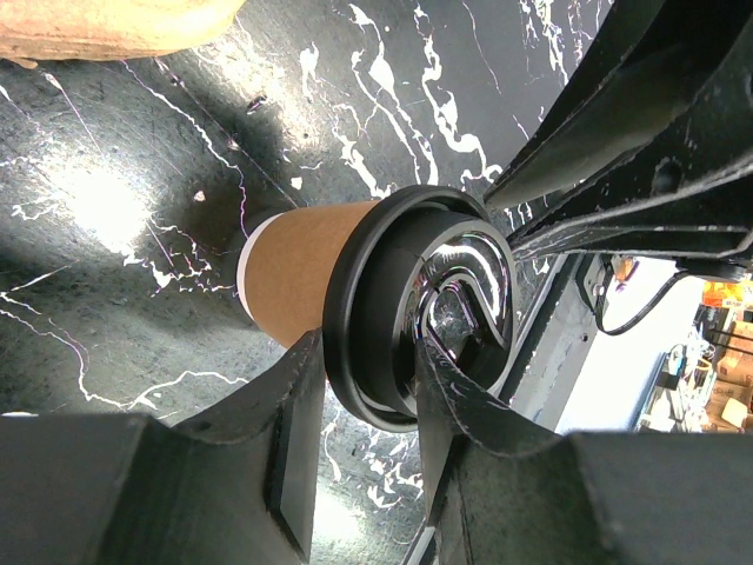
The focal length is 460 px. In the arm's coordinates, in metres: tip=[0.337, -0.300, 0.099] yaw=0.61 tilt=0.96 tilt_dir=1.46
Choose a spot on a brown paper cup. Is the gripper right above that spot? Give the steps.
Brown paper cup: at (288, 256)
Going straight down, the gripper lands at: (273, 310)
Gap right in the image ≈ -0.004 m
Gap up in the image ≈ 0.024 m
Image right, in the arm's axes = (cos(yaw), sin(yaw)) = (cos(0.61), sin(0.61)) = (0.820, 0.573)
Image up, in the arm's axes = (-sin(yaw), cos(yaw)) = (-0.573, 0.820)
Move = gap right × image right + gap up × image up = -0.004 × (0.820, 0.573) + 0.024 × (-0.573, 0.820) = (-0.017, 0.017) m
New position = tip + move = (0.337, -0.300) + (-0.017, 0.017) = (0.320, -0.283) m
Length of the move = √((-0.017)² + 0.017²) = 0.024 m
Lined up (within 0.02 m)? 0.024 ≥ 0.02, so no
